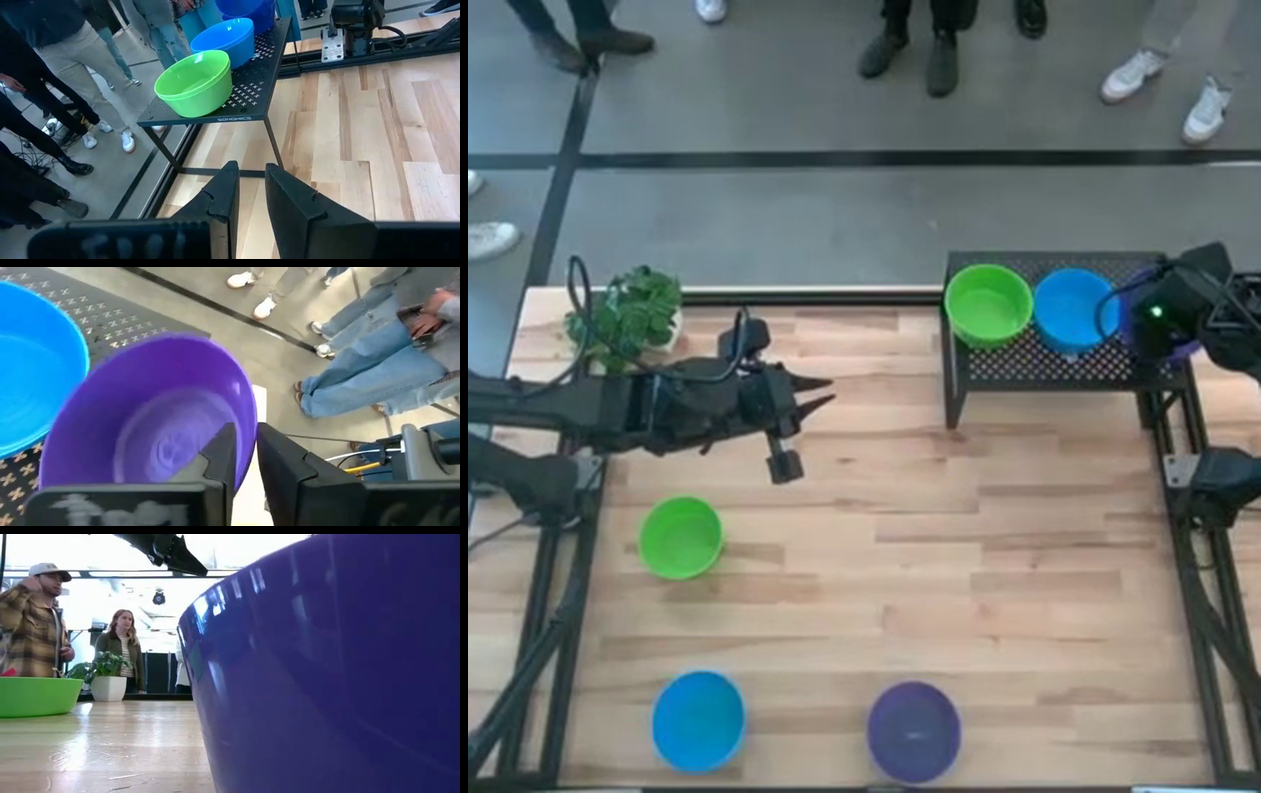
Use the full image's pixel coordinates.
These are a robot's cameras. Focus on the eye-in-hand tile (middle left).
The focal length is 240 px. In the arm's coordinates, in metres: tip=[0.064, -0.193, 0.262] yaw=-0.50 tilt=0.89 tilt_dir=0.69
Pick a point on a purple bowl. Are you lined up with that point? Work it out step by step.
Purple bowl: pixel (144, 411)
Spot straight below the gripper: (182, 470)
Error right in the image ≈ -0.045 m
Error up in the image ≈ 0.024 m
Image right, in the arm's axes = (cos(yaw), sin(yaw)) = (cos(-0.50), sin(-0.50)) = (0.878, -0.479)
Image up, in the arm's axes = (-sin(yaw), cos(yaw)) = (0.479, 0.878)
Move = error right × image right + error up × image up = -0.045 × (0.878, -0.479) + 0.024 × (0.479, 0.878) = (-0.028, 0.043) m
Target = tip + move = (0.064, -0.193) + (-0.028, 0.043) = (0.036, -0.150) m
Length of the move = √((-0.028)² + 0.043²) = 0.051 m
Lined up (within 0.02 m)? 0.051 ≥ 0.02, so no
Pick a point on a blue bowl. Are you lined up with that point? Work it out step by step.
Blue bowl: pixel (32, 360)
Spot straight below the gripper: (182, 470)
Error right in the image ≈ -0.131 m
Error up in the image ≈ 0.072 m
Image right, in the arm's axes = (cos(yaw), sin(yaw)) = (cos(-0.50), sin(-0.50)) = (0.878, -0.479)
Image up, in the arm's axes = (-sin(yaw), cos(yaw)) = (0.479, 0.878)
Move = error right × image right + error up × image up = -0.131 × (0.878, -0.479) + 0.072 × (0.479, 0.878) = (-0.081, 0.126) m
Target = tip + move = (0.064, -0.193) + (-0.081, 0.126) = (-0.017, -0.067) m
Length of the move = √((-0.081)² + 0.126²) = 0.150 m
Lined up (within 0.02 m)? 0.150 ≥ 0.02, so no
